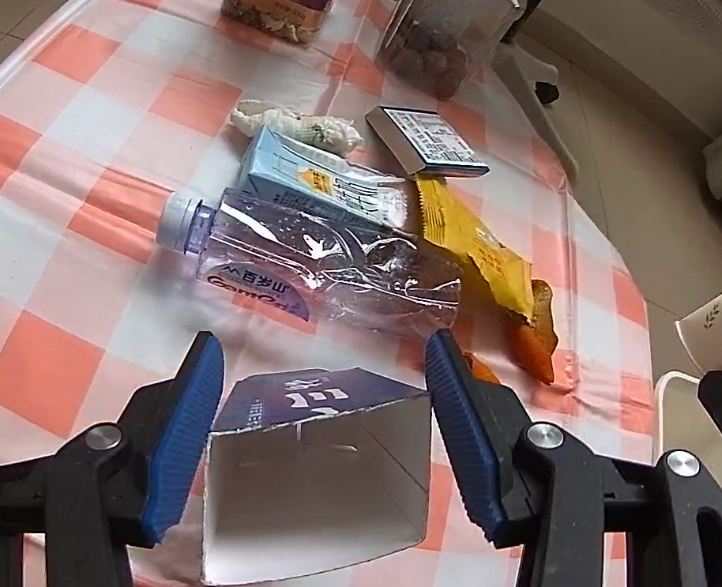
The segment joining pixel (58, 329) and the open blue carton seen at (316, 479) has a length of 20 cm.
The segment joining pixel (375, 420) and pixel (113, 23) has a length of 39 cm.
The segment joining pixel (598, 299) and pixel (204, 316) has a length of 34 cm.
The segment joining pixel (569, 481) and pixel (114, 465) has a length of 7 cm.
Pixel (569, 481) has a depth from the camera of 7 cm.
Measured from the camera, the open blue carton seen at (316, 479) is 11 cm away.
